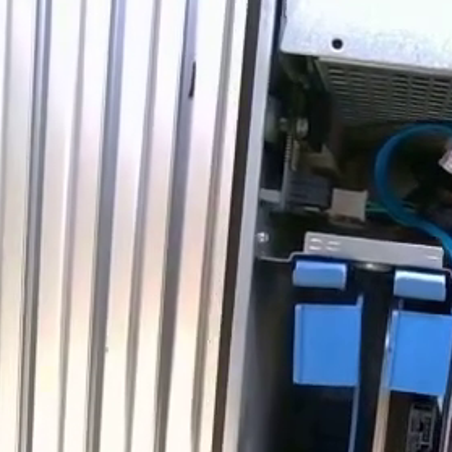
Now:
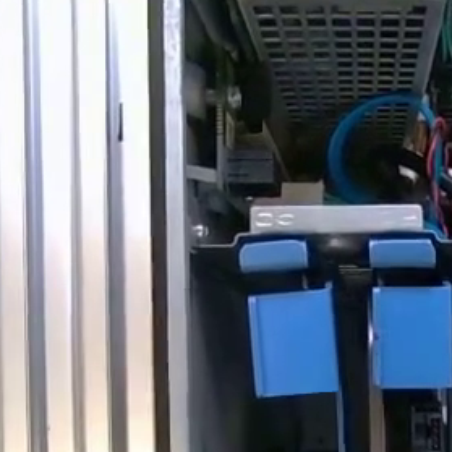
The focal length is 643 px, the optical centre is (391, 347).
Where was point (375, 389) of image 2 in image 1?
[384, 390]
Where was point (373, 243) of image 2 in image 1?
[398, 275]
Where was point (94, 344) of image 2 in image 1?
[151, 281]
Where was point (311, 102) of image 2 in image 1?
[366, 119]
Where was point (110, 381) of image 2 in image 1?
[162, 315]
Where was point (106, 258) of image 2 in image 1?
[168, 206]
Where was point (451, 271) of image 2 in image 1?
out of view
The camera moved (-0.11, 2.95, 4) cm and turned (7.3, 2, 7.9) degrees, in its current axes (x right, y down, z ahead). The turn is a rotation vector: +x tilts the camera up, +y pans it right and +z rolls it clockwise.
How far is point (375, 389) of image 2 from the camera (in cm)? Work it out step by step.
Match in image 1: (384, 390)
Lens distortion: small
Corrected for the turn = (384, 390) rotated by (-7.3, -2, -7.9) degrees = (373, 475)
Parallax in y = 475 - 389 = 86 px
Pixels from centre = 475 - 347 = 128 px
Depth = (focal length * move down - pixels from centre * move ahead) / parallax = (643 * 2.95 - 128 * 4) / 86 = (1896.85 - 512) / 86 = 1384.85 / 86 = 16.1 cm
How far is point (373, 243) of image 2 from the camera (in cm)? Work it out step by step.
Match in image 1: (398, 275)
Lens distortion: small
Corrected for the turn = (398, 275) rotated by (-7.3, -2, -7.9) degrees = (371, 358)
Parallax in y = 358 - 243 = 115 px
Pixels from centre = 358 - 347 = 11 px
Depth = (focal length * move down - pixels from centre * move ahead) / parallax = (643 * 2.95 - 11 * 4) / 115 = (1896.85 - 44) / 115 = 1852.85 / 115 = 16.1 cm
